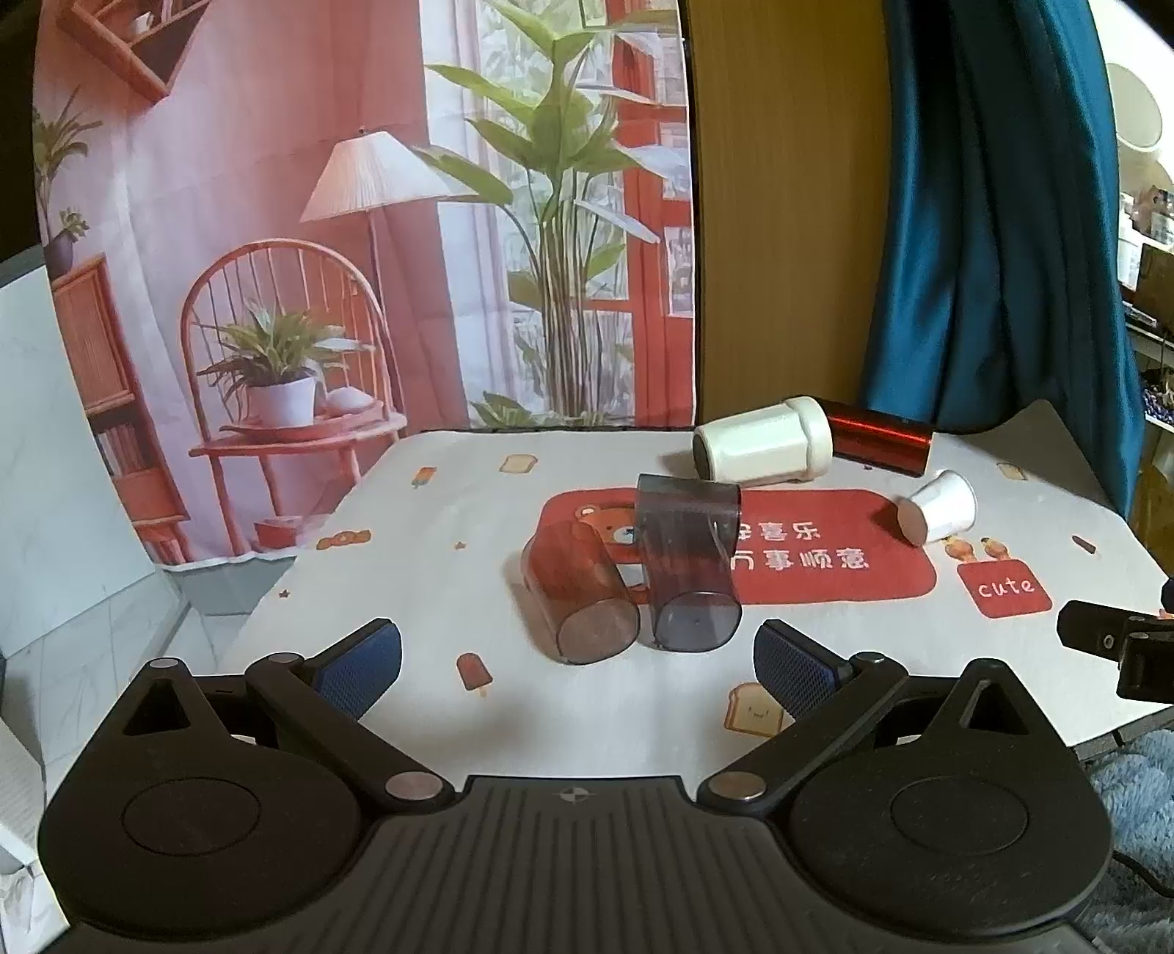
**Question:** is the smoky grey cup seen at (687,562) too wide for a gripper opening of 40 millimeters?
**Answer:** Yes.

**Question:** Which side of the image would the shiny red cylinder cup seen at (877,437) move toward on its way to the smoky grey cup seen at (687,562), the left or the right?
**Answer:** Left.

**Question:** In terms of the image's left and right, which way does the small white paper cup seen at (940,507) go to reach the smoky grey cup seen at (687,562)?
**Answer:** Left.

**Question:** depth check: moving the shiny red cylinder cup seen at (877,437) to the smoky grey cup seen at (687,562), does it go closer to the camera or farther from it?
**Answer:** Closer.

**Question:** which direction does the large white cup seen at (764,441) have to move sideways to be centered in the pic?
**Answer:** Left.

